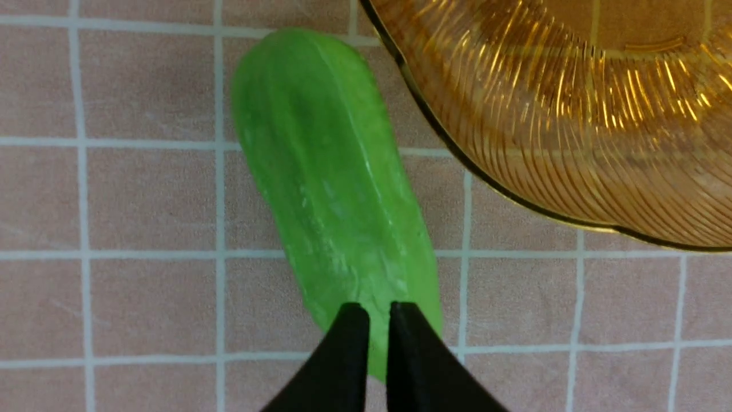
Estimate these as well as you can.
### Please report the distance between the lens and the spot at (111,68). No need to be exact. Reply in plain English.
The spot at (111,68) lies at roughly 7 in from the camera.

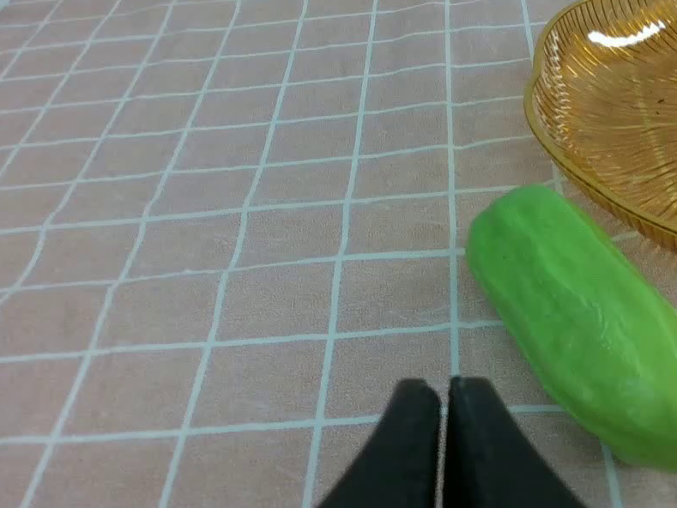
### Please report the distance between the lens and the spot at (29,420). No need to be exact. Reply in plain English.
The spot at (29,420) lies at roughly 12 in from the camera.

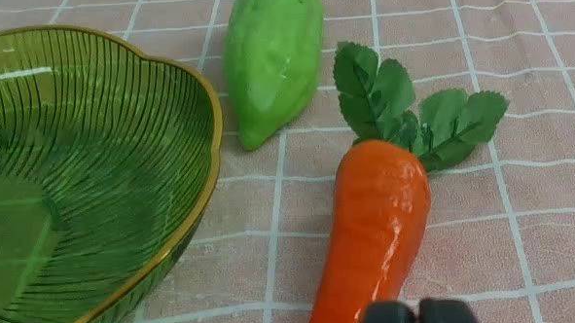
### Please report the distance between the lens and the spot at (122,65). No need to be exact. Reply in plain English.
The spot at (122,65) lies at roughly 16 in from the camera.

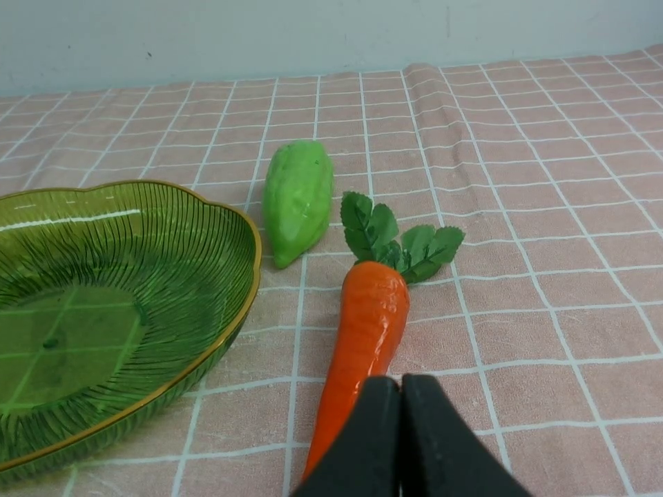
### Please report the distance between the lens and the spot at (284,354). No need to be exact. Reply in plain English.
The spot at (284,354) lies at roughly 13 in from the camera.

